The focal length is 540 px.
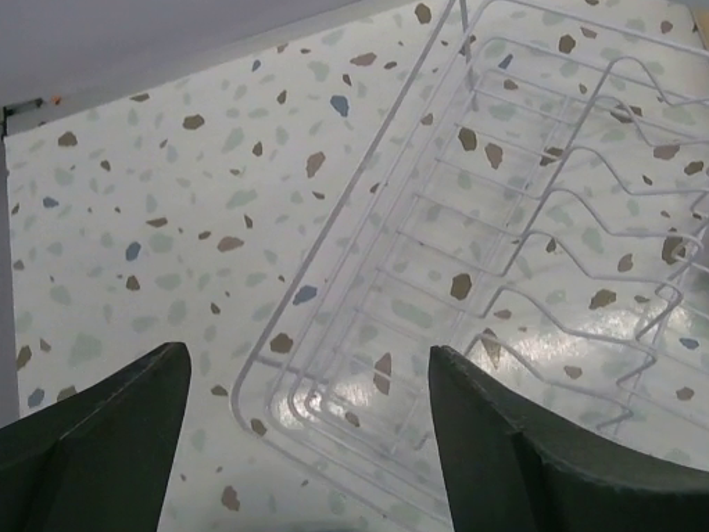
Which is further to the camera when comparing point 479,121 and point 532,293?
point 479,121

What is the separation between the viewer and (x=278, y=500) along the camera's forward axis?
0.355 m

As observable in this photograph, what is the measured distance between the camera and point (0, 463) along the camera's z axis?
0.223 ft

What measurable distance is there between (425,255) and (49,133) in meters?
0.346

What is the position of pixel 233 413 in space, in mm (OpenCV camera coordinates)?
(-84, 103, 373)

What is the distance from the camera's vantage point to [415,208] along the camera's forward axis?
39.6cm

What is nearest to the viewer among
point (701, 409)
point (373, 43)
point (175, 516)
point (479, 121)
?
point (701, 409)

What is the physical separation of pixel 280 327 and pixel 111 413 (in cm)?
29.3

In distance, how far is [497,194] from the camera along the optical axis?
38.9 centimetres

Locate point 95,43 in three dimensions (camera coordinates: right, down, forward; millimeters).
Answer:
(-220, -189, 448)

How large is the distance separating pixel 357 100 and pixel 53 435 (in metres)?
0.382

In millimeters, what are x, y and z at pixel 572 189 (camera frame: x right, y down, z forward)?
(152, -54, 382)

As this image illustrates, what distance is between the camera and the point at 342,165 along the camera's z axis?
413 millimetres

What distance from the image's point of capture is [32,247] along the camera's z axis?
43.6 cm

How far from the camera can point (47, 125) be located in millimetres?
467

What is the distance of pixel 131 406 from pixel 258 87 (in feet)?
1.256

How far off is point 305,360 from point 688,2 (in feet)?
1.012

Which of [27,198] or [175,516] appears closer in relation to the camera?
[175,516]

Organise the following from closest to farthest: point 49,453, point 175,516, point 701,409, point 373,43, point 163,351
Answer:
1. point 49,453
2. point 163,351
3. point 701,409
4. point 175,516
5. point 373,43

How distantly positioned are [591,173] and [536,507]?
13.90 inches

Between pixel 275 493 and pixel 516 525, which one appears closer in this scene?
pixel 516 525

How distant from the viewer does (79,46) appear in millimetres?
447

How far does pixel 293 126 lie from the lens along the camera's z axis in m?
0.429
